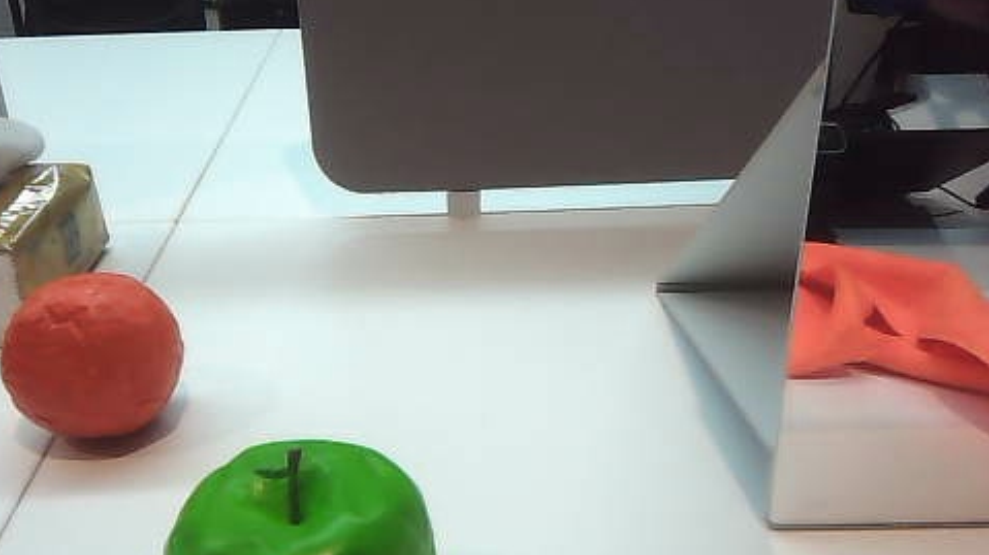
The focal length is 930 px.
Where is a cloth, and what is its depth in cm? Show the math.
Pixel: (897, 314)
Endpoints: (939, 382), (958, 268)
Span in pixels = sqrt((958 - 939)^2 + (382 - 268)^2) = 116 px
Actual span: about 4.1 cm
Depth = focal length * actual span / span in pixels = 930 * 4.1 / 116 = 32.9 cm
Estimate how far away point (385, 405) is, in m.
0.443
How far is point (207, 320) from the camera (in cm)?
52.4
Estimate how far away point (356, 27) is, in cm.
58.7
